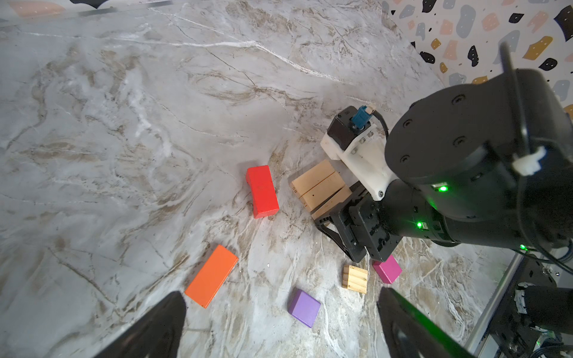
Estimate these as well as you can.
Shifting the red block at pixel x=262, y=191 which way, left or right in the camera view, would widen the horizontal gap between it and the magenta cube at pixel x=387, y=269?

Left

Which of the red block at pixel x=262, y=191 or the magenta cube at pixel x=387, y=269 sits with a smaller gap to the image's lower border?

The magenta cube

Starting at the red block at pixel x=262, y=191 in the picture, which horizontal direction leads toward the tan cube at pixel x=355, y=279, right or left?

Right

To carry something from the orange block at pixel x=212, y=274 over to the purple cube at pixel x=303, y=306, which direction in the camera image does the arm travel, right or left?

Right

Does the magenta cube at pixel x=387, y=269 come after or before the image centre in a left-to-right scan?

After

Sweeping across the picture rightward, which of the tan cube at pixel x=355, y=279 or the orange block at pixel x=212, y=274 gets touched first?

The orange block

